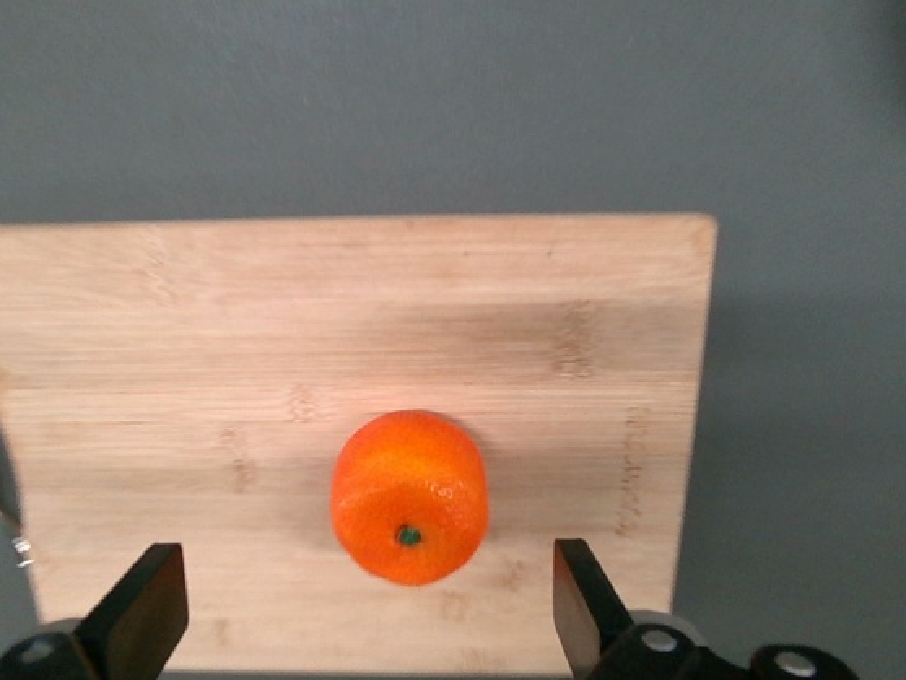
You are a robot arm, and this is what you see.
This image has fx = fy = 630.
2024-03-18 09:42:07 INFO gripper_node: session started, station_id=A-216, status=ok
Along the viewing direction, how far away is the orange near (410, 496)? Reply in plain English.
The estimated depth of the orange near (410, 496) from the camera is 24.6 centimetres.
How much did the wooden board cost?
Can't tell from the photo.
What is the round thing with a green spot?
It looks like an orange or a mandarin.
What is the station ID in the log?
The station ID is A-216.
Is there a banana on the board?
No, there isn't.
